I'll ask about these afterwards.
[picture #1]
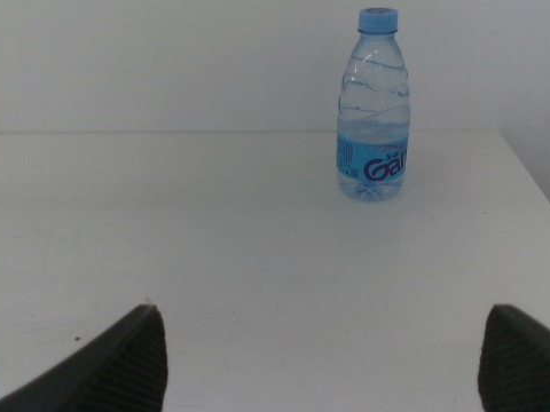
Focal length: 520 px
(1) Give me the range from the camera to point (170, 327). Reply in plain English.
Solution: Looks like 35 centimetres.
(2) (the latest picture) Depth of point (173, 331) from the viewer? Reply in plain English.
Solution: Around 35 centimetres.
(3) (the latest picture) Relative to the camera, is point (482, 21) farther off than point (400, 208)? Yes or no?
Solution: yes
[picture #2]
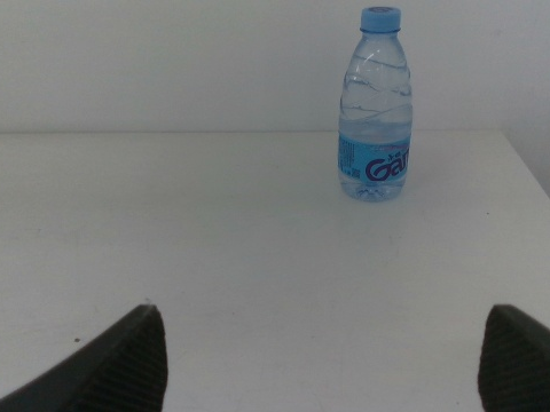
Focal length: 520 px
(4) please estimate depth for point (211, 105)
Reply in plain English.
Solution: Roughly 61 centimetres from the viewpoint.
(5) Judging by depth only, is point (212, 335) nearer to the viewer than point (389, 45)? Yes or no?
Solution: yes
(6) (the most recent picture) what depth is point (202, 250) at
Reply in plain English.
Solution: Roughly 42 centimetres from the viewpoint.
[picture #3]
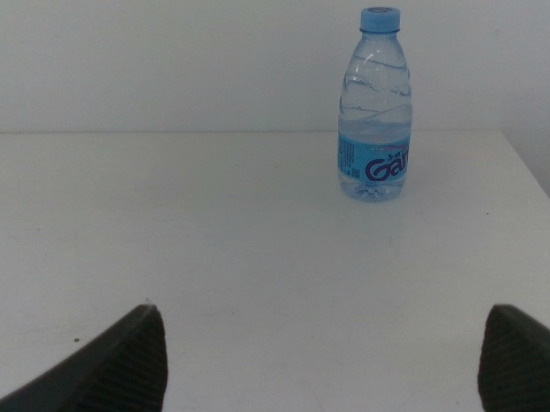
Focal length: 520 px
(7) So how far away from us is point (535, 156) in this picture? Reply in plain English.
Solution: Somewhere near 63 centimetres.
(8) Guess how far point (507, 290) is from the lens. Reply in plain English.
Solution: Depth: 37 centimetres.
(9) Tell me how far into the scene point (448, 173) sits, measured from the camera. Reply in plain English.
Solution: Looks like 53 centimetres.
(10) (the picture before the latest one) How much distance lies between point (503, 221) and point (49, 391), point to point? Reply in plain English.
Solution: Roughly 43 centimetres.
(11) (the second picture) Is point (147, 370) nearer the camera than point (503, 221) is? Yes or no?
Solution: yes
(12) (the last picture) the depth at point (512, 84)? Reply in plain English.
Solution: 58 centimetres, roughly.
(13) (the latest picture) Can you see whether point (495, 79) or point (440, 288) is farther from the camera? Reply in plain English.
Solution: Point (495, 79).
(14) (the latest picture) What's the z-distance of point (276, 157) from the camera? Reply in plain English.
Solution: Looks like 57 centimetres.
